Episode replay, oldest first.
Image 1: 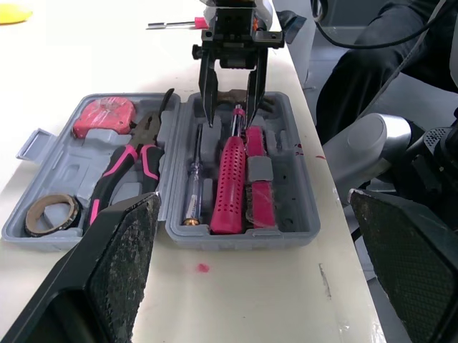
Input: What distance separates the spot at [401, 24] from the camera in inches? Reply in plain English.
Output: The distance from the camera to the spot at [401, 24] is 35.2 inches.
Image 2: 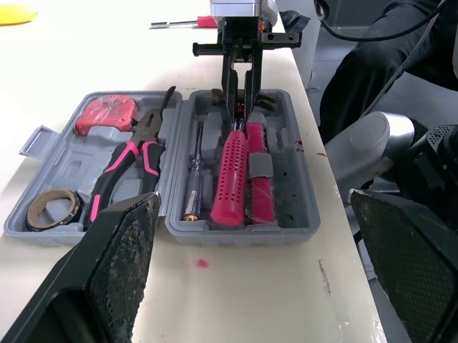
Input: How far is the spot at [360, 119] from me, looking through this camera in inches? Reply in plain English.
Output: From where the picture was taken, the spot at [360, 119] is about 16.8 inches away.
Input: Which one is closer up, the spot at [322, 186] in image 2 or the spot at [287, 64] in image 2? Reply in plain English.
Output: Measured from the camera, the closer of the spot at [322, 186] in image 2 and the spot at [287, 64] in image 2 is the spot at [322, 186] in image 2.
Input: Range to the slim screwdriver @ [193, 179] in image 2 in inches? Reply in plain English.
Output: Looking through the camera, the slim screwdriver @ [193, 179] in image 2 is about 9.8 inches away.
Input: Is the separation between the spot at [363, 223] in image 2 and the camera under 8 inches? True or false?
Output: True.
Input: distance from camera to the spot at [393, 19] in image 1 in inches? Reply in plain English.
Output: The spot at [393, 19] in image 1 appears at a camera distance of 35.7 inches.
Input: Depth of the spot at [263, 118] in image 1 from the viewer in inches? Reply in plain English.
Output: Relative to the camera, the spot at [263, 118] in image 1 sits at a depth of 12.1 inches.
